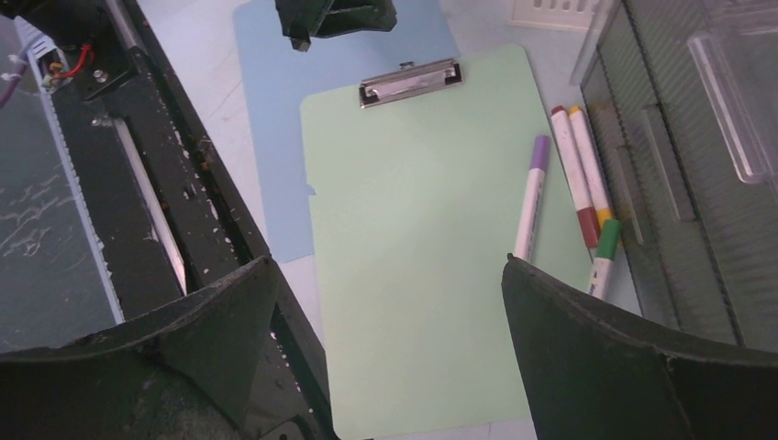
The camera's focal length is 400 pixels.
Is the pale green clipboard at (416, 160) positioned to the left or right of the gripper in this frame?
right
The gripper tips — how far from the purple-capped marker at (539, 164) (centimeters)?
22.0 cm
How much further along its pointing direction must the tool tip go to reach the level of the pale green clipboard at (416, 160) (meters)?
0.182 m
